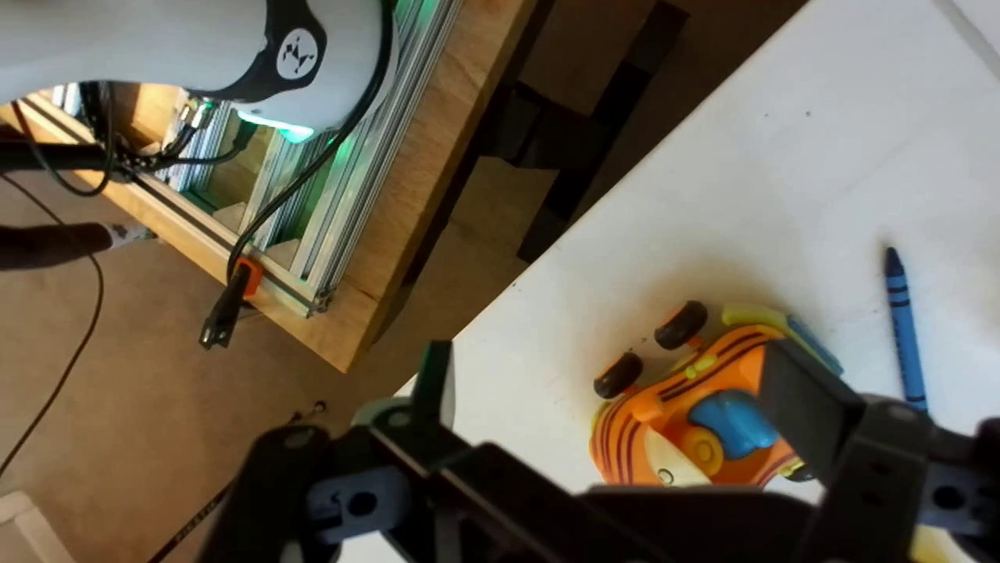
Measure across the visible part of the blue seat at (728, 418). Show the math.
Actual size ≈ 3.0 cm
Edge pixels: (713, 394), (750, 453)
Size in the image = √((750 - 713)² + (453 - 394)²) = 70 px
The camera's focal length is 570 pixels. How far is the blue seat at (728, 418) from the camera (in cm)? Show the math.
Depth = focal length · actual size / size in the image = 570 · 3.0 / 70 = 24.4 cm
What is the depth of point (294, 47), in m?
0.387
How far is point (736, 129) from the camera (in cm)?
26.8
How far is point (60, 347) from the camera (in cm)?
189.3
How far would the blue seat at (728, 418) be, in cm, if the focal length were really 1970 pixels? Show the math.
Depth = focal length · actual size / size in the image = 1970 · 3.0 / 70 = 84.4 cm
